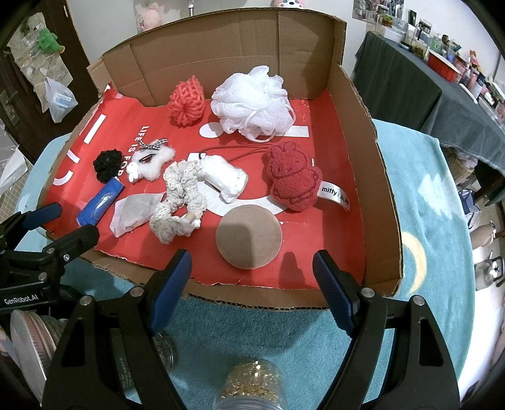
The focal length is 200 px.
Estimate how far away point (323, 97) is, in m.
0.23
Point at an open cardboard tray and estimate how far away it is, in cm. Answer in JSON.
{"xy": [353, 104], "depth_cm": 14.4}
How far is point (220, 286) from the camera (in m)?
0.13
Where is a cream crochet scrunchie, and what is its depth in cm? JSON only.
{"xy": [180, 202], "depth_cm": 16.9}
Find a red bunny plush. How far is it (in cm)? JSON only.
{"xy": [294, 180], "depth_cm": 15.4}
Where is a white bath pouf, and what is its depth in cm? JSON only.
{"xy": [252, 101], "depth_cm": 17.7}
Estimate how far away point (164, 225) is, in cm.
14.4
